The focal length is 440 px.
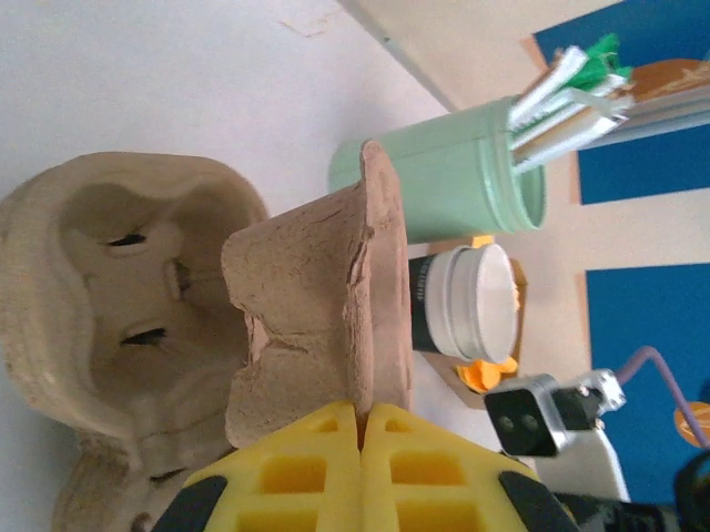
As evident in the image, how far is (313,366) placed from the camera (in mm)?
118

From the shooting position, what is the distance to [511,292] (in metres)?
0.352

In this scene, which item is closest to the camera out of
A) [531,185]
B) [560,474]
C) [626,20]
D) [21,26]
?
[21,26]

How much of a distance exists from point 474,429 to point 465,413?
0.040 m

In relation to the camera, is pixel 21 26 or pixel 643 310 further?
pixel 643 310

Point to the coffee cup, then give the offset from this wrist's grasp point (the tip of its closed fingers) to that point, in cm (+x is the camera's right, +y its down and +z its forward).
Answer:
(464, 300), offset (7.1, -1.1, 19.8)

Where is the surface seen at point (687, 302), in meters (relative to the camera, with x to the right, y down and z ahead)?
(0.489, 0.054, 0.636)

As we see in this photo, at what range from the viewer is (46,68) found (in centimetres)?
20.7

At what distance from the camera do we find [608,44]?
298 mm

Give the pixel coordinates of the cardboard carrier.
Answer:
(316,294)

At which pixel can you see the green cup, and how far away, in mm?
(449, 177), 316 mm

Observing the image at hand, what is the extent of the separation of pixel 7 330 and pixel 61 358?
0.075 feet

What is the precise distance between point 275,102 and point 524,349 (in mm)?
614

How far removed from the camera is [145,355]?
187 millimetres

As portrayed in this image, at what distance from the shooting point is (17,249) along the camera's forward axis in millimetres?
129

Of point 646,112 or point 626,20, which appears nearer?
point 626,20

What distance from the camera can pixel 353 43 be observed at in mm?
432

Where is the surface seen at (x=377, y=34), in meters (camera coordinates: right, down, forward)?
(0.025, -0.266, 0.499)

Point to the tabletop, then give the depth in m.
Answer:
(168,79), 0.260 m

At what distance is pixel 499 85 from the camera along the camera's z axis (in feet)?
2.076

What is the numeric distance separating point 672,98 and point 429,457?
2.610 ft
